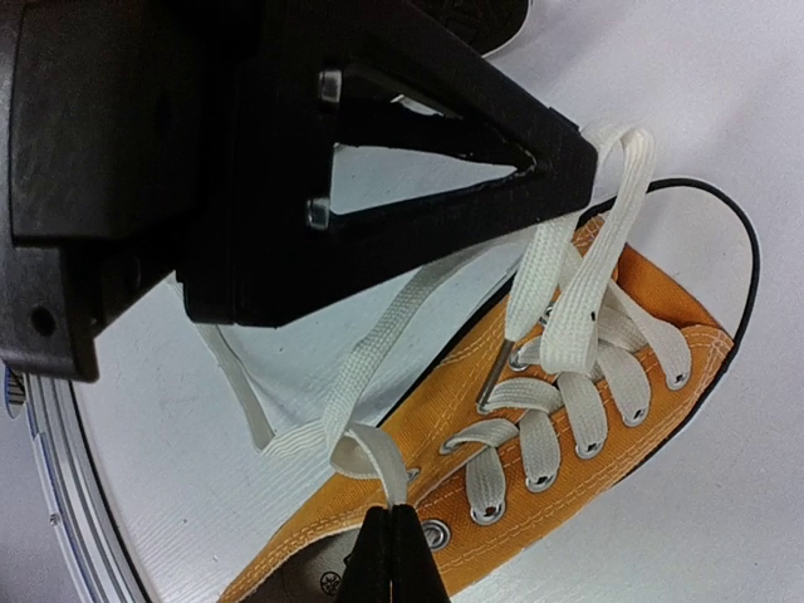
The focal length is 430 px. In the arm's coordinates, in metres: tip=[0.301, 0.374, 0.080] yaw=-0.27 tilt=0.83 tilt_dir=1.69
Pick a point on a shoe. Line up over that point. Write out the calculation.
Shoe: at (587, 363)
Going straight down, the gripper lands at: (425, 506)
Error right in the image ≈ 0.045 m
Error up in the image ≈ 0.036 m
Image right, in the arm's axes = (cos(yaw), sin(yaw)) = (cos(-0.27), sin(-0.27)) = (0.964, -0.267)
Image up, in the arm's axes = (-sin(yaw), cos(yaw)) = (0.267, 0.964)
Move = error right × image right + error up × image up = 0.045 × (0.964, -0.267) + 0.036 × (0.267, 0.964) = (0.053, 0.023) m
New position = tip + move = (0.301, 0.374) + (0.053, 0.023) = (0.354, 0.397) m
Distance to move = √(0.053² + 0.023²) = 0.058 m
Lined up before moving (within 0.02 m)? 0.058 ≥ 0.02, so no
